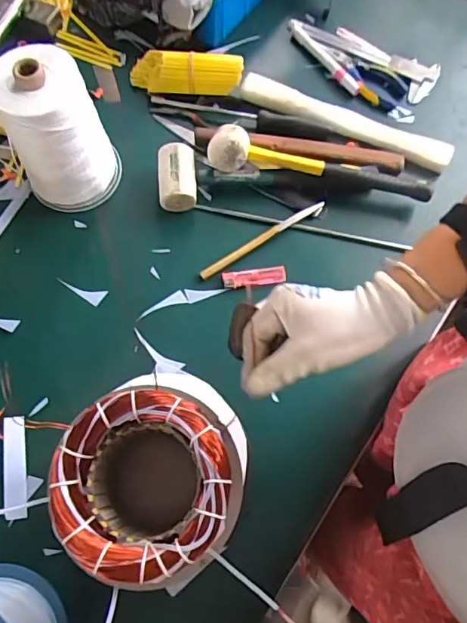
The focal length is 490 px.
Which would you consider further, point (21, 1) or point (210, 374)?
point (21, 1)

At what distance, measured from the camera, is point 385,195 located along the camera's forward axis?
2.214 ft

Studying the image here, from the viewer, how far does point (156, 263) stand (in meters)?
0.626

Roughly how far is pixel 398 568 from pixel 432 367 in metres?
0.186

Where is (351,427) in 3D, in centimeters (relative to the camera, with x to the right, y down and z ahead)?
(13.5, 13.5, 56.8)

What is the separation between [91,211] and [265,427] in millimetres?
362

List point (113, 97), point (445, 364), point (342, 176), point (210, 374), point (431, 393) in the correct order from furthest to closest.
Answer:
point (113, 97)
point (342, 176)
point (210, 374)
point (445, 364)
point (431, 393)

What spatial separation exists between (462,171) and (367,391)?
13.98 inches

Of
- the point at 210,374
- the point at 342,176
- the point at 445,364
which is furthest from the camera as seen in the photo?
the point at 342,176

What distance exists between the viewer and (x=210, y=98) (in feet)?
2.318

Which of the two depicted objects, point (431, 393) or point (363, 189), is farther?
point (363, 189)

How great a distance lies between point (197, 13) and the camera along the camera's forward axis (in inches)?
26.14

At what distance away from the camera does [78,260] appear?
24.56 inches

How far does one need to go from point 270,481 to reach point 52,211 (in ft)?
1.454

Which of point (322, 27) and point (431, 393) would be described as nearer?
point (431, 393)

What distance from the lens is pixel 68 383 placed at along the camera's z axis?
1.867ft

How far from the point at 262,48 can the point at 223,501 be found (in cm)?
66.9

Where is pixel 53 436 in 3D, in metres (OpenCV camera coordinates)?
(-0.206, 0.143, 0.545)

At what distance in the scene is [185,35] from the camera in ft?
2.400

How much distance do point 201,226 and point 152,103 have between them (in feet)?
0.685

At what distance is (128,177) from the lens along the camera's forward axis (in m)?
0.674

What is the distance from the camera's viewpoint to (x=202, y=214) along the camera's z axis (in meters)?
0.652

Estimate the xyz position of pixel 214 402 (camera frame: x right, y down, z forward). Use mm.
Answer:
(-22, 104, 559)
